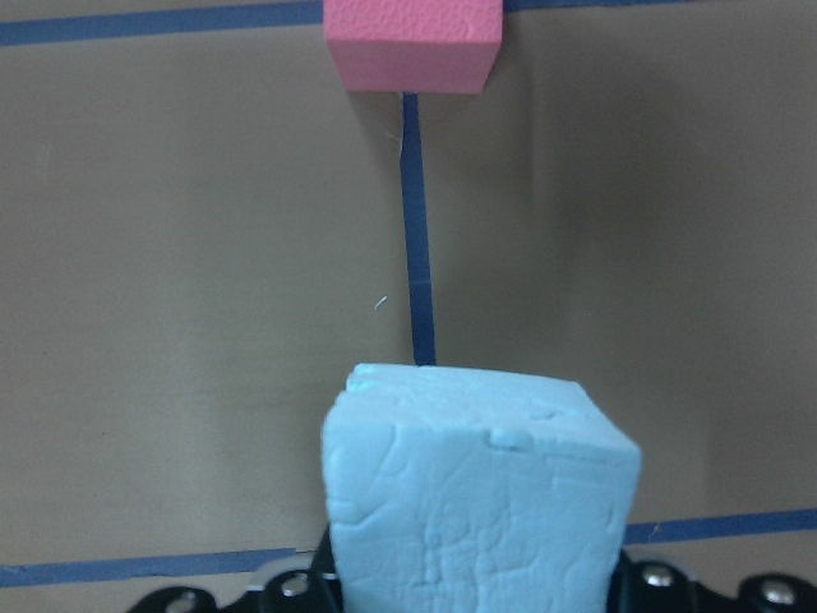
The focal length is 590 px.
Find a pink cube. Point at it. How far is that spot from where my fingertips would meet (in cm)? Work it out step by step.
Where the fingertips would meet: pixel (457, 521), depth ≈ 16.0 cm
Pink cube: pixel (389, 45), depth ≈ 20.3 cm
Forward = object depth − fingertip depth = 20.3 − 16.0 = 4.3 cm
Right of the fingertips ≈ -2.0 cm
Down from the fingertips ≈ -14.8 cm
Total distance = √(forward² + right² + down²) = √(4.3² + (-2.0)² + (-14.8)²) = 15.5 cm
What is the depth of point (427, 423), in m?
0.116
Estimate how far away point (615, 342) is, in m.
0.266
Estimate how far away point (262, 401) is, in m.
0.266
